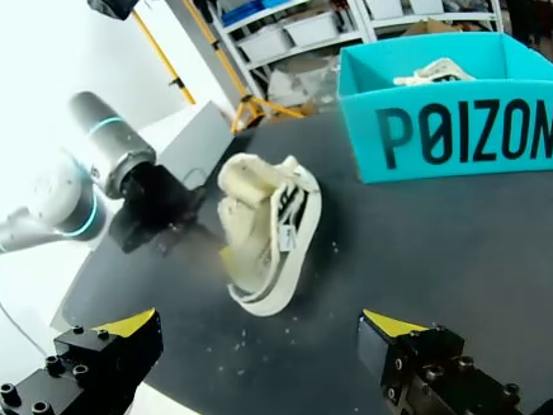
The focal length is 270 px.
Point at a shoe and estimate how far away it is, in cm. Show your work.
Pixel: (280, 197)
Endpoints: (270, 165), (270, 314)
Span in pixels = 314 − 165 = 149 px
Real span ≈ 19.6 cm
Distance = focal length × real span ÷ span in pixels = 270 × 19.6 ÷ 149 = 35.5 cm
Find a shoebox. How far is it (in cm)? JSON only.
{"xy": [439, 133], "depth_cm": 29.5}
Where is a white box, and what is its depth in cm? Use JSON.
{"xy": [384, 10], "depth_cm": 138.0}
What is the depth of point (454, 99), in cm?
24.9
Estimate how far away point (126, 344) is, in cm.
7.2
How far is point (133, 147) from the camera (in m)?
0.319
